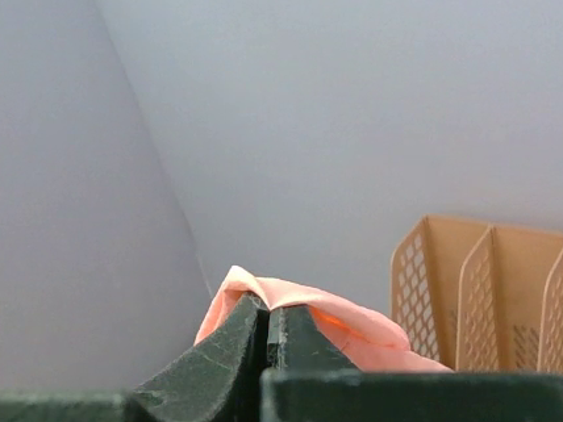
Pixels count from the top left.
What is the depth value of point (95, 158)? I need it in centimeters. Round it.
~83 centimeters
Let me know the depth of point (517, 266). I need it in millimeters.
~606 millimeters
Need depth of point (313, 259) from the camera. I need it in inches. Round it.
~33 inches
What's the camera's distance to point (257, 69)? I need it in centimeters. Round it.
~71 centimeters
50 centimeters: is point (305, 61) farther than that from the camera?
yes
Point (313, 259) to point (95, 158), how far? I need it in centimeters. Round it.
~35 centimeters
